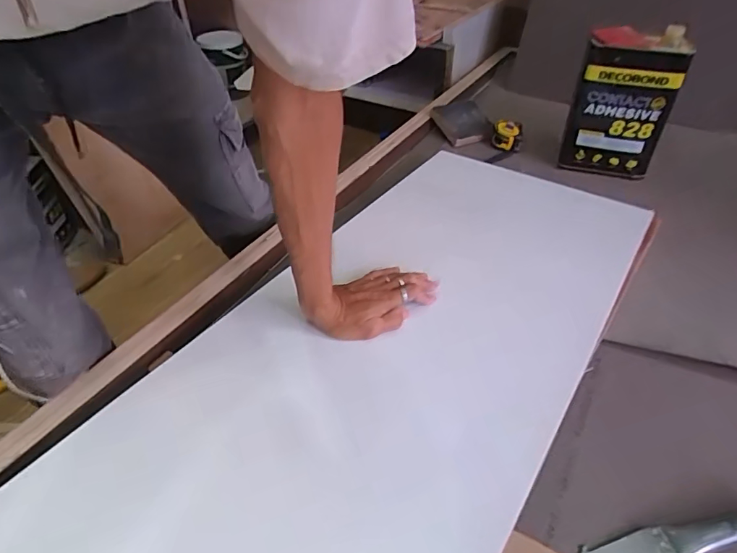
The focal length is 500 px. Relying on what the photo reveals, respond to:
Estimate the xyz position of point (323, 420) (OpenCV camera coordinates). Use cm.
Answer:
(-4.8, 15.5, 53.1)

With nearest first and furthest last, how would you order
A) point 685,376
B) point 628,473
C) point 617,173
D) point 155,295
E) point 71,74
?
point 71,74
point 685,376
point 628,473
point 617,173
point 155,295

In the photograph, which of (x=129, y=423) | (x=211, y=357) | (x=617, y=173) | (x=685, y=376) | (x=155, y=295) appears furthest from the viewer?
(x=155, y=295)

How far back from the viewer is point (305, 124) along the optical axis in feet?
1.379

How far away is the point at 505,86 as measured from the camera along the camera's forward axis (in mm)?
1378

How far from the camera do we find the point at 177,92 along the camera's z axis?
1.950 ft

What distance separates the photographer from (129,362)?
614mm

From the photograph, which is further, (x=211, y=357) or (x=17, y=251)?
(x=211, y=357)

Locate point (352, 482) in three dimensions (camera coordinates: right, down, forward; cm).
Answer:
(-1.6, 20.0, 48.2)

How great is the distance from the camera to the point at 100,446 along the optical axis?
51.3 cm

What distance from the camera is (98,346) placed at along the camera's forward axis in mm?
615

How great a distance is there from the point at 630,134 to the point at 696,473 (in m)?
0.617

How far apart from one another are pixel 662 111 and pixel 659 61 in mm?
102

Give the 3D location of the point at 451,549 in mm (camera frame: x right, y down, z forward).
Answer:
(71, 232, 421)

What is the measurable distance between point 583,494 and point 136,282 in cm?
121.7

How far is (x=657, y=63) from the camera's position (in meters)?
0.855

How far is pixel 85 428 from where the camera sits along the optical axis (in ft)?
1.701

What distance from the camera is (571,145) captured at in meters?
1.020

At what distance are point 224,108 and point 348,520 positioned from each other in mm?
521

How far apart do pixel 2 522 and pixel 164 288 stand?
1.025 m

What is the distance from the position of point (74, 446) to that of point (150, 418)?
0.074m

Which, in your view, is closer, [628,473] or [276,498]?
[276,498]

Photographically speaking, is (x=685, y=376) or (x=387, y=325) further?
(x=685, y=376)
